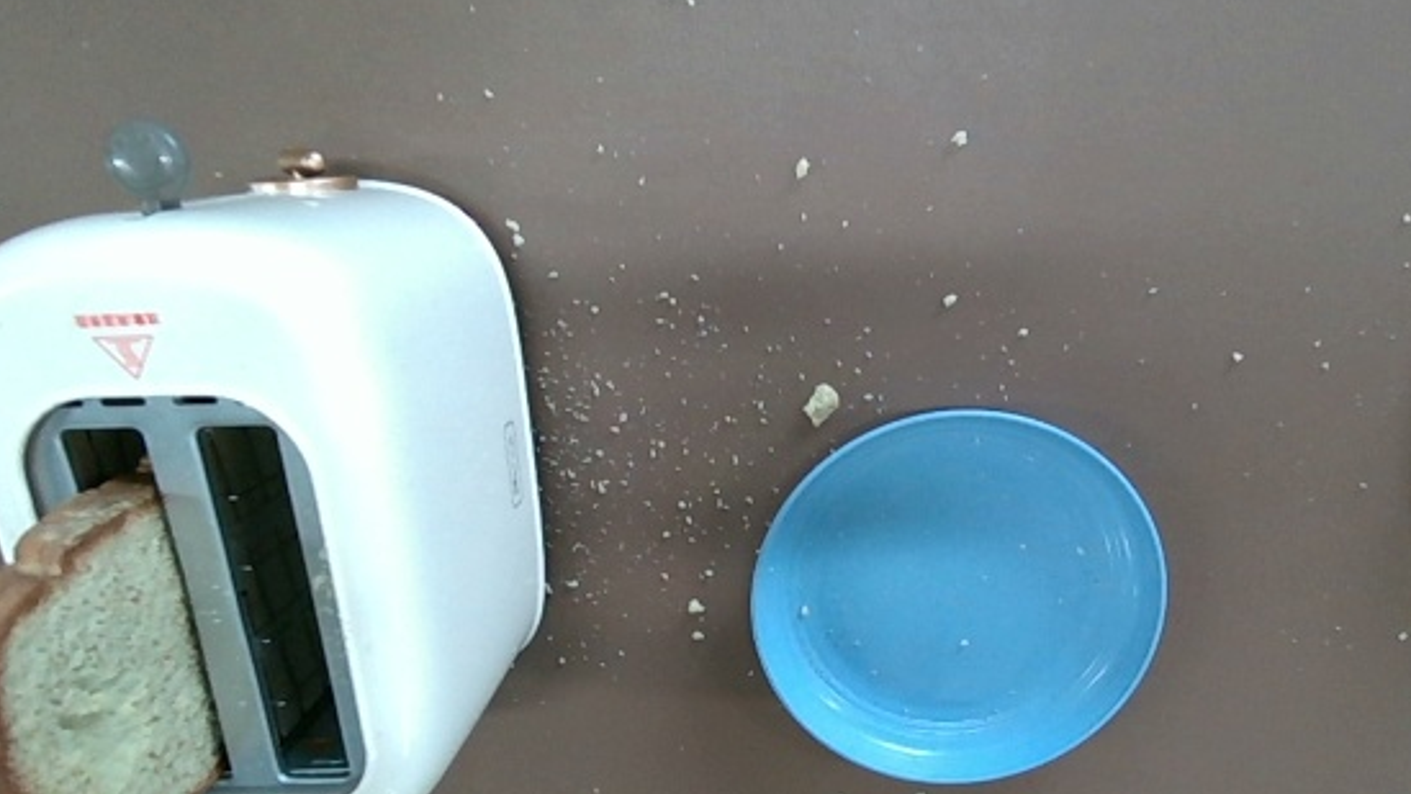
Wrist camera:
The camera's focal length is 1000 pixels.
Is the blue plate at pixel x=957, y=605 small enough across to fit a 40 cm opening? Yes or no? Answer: Yes
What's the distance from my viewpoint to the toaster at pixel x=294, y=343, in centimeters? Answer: 29.2 cm
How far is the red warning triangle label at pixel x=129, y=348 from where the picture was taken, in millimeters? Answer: 289 mm
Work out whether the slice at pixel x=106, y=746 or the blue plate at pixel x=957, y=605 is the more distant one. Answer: The blue plate
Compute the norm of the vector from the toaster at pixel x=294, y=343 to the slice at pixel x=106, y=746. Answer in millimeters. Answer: 134 mm
